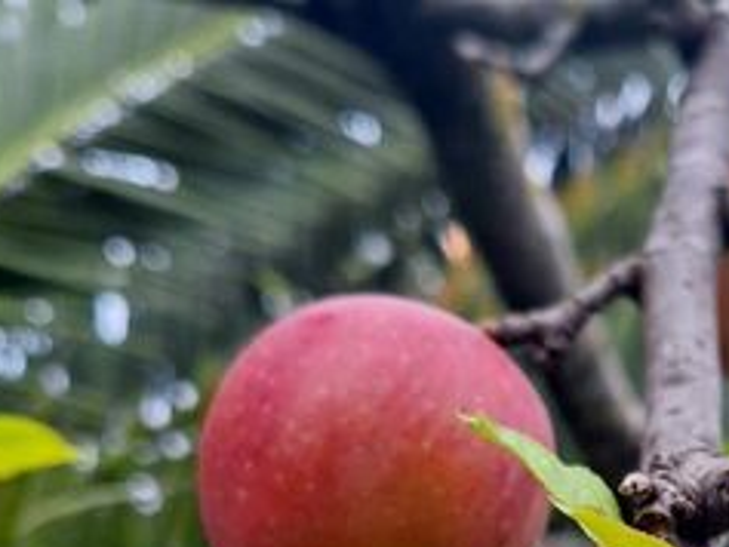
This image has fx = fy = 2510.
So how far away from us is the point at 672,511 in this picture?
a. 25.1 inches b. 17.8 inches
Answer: b
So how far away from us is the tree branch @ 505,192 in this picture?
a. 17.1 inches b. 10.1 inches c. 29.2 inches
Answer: c
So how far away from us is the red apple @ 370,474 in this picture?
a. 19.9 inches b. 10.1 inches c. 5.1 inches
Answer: a
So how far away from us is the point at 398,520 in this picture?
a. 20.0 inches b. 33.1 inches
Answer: a
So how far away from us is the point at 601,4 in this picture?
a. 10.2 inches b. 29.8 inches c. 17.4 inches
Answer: b
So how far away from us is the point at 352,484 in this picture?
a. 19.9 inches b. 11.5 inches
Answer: a
